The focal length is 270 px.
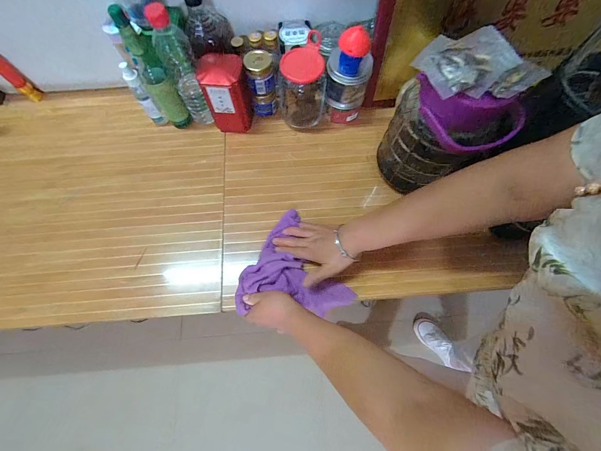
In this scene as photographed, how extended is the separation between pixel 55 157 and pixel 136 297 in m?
0.381

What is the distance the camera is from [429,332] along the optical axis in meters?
1.163

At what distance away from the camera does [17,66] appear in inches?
23.46

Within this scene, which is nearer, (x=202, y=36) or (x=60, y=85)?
(x=202, y=36)

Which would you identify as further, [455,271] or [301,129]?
[301,129]

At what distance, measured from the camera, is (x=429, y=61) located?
1.178 feet

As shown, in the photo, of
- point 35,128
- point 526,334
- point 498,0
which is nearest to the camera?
point 526,334

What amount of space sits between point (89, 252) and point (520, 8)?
36.51 inches

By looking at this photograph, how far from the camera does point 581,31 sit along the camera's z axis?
0.525 m

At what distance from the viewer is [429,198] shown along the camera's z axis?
0.375 metres

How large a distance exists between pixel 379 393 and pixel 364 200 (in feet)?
1.204

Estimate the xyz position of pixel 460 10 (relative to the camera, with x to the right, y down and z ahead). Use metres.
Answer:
(0.293, -0.392, 0.496)

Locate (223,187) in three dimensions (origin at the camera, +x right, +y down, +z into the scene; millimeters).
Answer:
(-164, -82, 580)

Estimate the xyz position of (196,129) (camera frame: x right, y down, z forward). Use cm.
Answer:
(-24.0, -22.2, 62.7)

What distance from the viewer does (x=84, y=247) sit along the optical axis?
1.758 ft

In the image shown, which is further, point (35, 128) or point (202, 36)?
point (35, 128)

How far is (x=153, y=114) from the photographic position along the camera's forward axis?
1.974ft

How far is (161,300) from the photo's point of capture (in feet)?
1.646

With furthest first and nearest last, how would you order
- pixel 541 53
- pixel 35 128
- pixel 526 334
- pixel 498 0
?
pixel 35 128, pixel 541 53, pixel 498 0, pixel 526 334

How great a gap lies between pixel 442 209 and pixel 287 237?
0.275m

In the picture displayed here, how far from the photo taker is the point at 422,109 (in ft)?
1.292

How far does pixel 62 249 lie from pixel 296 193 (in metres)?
0.475

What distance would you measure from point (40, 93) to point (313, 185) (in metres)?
0.699
